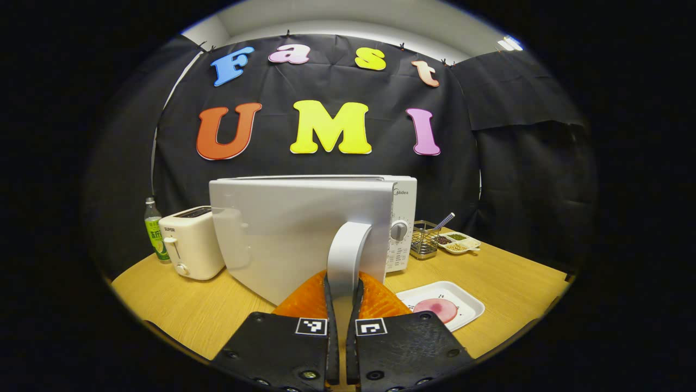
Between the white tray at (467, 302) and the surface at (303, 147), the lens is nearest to the white tray at (467, 302).
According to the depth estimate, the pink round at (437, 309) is 20.0 cm from the camera.
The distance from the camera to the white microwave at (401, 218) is 31.8 cm.
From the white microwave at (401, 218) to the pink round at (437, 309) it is 20.7 cm.
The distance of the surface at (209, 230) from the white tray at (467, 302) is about 52.5 cm.
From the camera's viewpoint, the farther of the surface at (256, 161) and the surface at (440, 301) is the surface at (256, 161).
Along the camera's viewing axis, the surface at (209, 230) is 28.1 cm out.
